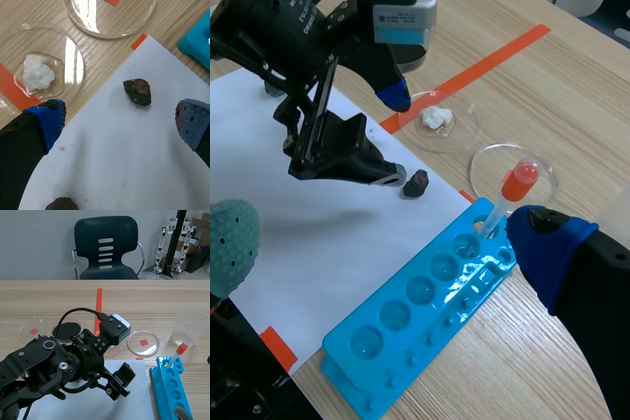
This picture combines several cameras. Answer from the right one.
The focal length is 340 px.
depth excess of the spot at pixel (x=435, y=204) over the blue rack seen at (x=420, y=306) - 2.9 inches
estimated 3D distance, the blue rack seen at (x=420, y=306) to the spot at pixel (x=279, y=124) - 9.4 inches
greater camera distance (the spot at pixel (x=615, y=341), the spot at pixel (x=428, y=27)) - the spot at pixel (x=428, y=27)
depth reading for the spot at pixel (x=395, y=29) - 7.2 inches
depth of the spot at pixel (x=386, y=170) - 10.0 inches
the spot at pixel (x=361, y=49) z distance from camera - 9.1 inches
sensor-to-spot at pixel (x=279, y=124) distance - 13.9 inches
